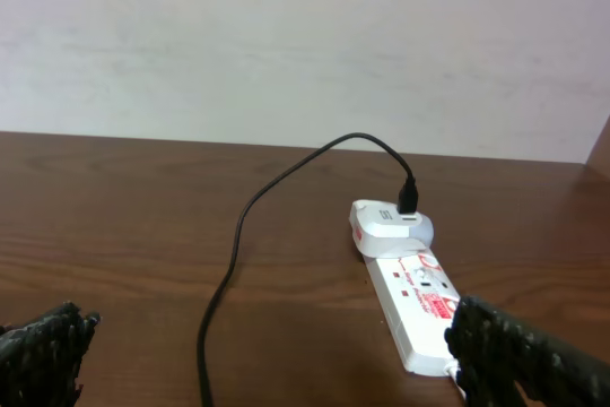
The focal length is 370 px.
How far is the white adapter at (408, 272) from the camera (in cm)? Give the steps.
Real size ≈ 15.7 cm
Edge pixels: (380, 201), (449, 373)
Size in pixels = sqrt((449 - 380)^2 + (373 - 201)^2) = 185 px
Distance from the camera = focal length * real size / size in pixels = 370 * 15.7 / 185 = 31.4 cm
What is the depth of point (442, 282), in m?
0.318
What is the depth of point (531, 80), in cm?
55.9
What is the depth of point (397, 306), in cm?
29.6
